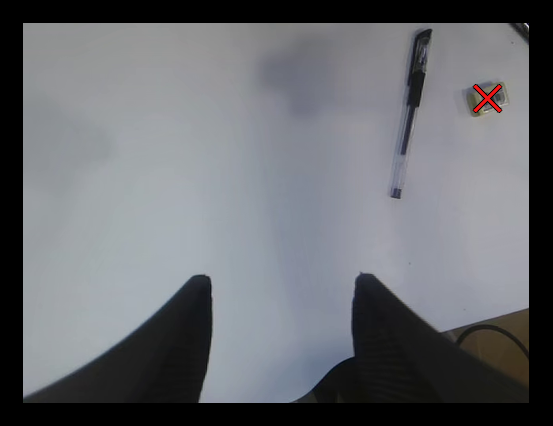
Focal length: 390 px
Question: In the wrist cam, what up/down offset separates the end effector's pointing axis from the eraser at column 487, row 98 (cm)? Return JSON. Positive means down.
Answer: {"down_cm": -3.1}

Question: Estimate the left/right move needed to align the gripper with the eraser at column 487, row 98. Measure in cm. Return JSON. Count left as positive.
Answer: {"left_cm": -18.8}

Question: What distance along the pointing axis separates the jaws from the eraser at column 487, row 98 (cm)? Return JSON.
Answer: {"result_cm": 26.7}

